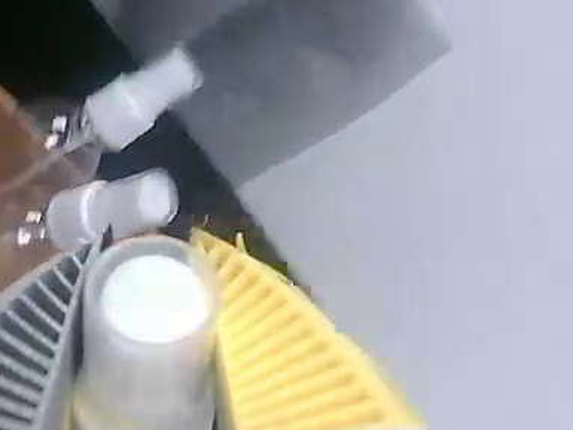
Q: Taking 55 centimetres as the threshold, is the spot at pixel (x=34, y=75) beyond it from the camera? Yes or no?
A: no
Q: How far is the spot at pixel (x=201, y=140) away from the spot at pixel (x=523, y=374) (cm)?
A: ~39.4 centimetres
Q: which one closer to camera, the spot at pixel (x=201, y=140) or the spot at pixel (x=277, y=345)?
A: the spot at pixel (x=277, y=345)
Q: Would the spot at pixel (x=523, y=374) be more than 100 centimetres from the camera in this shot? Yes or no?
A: no
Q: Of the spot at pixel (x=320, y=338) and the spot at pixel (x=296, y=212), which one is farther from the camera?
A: the spot at pixel (x=296, y=212)
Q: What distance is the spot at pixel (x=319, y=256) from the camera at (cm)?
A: ~77.3 centimetres
